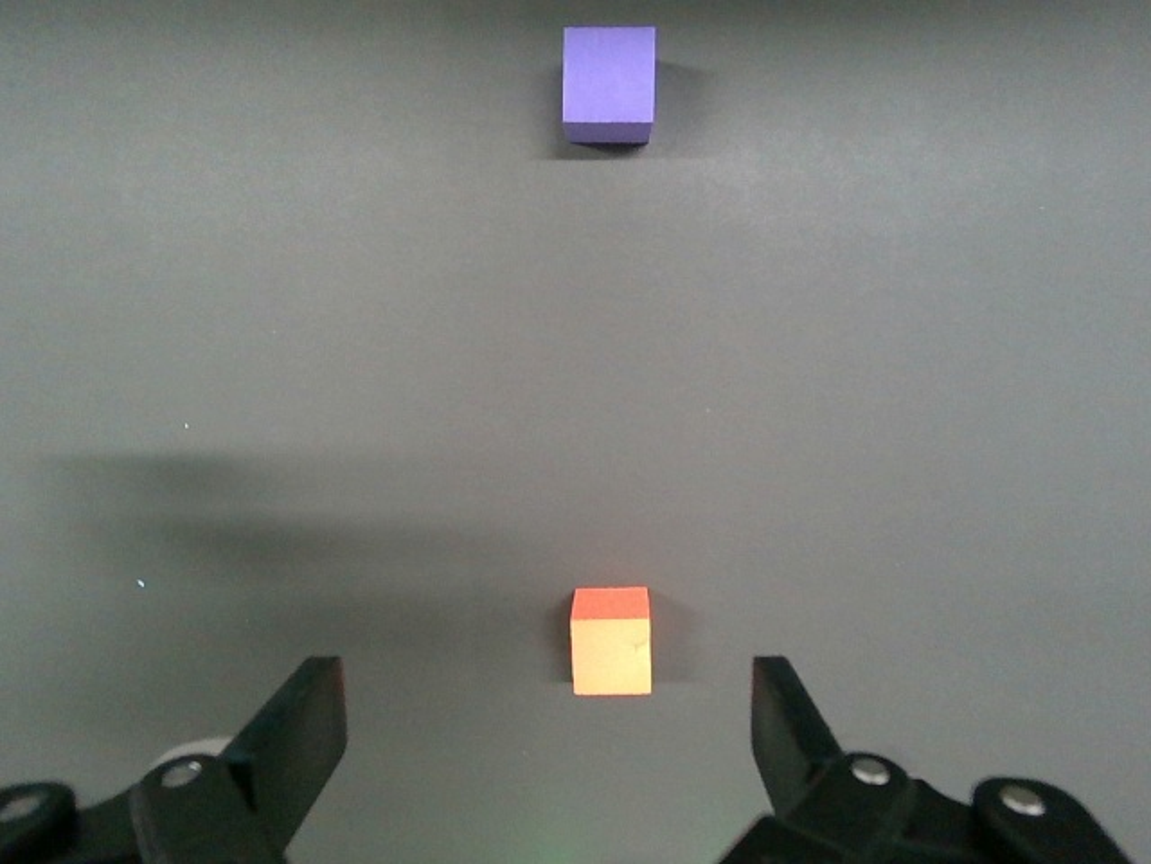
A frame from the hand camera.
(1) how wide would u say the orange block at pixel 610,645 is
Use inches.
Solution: I'd put it at 2.4 in.
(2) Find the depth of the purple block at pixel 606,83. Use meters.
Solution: It's 0.456 m away.
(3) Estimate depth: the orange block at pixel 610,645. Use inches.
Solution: Close to 20.7 in.
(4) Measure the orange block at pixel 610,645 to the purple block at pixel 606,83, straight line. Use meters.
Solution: Estimated: 0.396 m.
